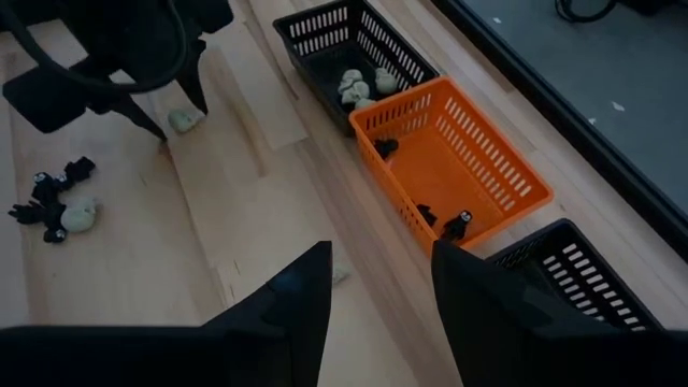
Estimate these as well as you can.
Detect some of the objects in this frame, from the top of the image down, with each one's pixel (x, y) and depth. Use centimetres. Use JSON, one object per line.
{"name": "black plastic basket", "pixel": [323, 42], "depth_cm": 41.9}
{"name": "small beige figurine", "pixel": [386, 83], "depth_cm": 38.9}
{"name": "small beige figurine", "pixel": [359, 89], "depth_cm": 38.0}
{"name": "black penguin figurine", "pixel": [385, 148], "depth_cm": 35.7}
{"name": "orange plastic basket", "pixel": [450, 159], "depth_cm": 36.3}
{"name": "small beige figurine", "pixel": [80, 216], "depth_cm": 30.4}
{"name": "black penguin figurine", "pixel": [455, 229], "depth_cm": 31.9}
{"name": "black plastic basket", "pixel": [558, 259], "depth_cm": 29.1}

